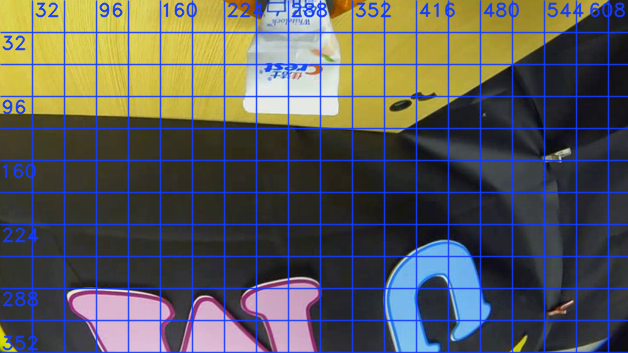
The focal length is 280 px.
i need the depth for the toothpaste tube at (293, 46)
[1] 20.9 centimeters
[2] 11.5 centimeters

2

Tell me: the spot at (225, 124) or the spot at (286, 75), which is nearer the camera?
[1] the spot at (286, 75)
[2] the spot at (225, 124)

1

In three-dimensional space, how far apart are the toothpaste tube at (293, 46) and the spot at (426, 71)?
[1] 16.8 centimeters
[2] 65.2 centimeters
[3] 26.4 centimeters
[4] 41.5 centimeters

4

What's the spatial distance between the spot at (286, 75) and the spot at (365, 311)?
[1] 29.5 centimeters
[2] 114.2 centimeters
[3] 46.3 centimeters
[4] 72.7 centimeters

3

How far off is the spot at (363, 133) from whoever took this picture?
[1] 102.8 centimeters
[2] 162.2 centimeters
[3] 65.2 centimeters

3

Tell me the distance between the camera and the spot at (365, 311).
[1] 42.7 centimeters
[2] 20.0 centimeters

1

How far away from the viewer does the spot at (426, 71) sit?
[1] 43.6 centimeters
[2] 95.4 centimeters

1

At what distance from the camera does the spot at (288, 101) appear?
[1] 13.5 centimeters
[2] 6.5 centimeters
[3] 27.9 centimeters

1

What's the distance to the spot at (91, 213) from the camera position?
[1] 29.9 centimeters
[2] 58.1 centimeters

1

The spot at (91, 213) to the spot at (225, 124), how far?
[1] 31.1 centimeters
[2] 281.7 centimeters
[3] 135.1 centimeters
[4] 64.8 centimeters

1

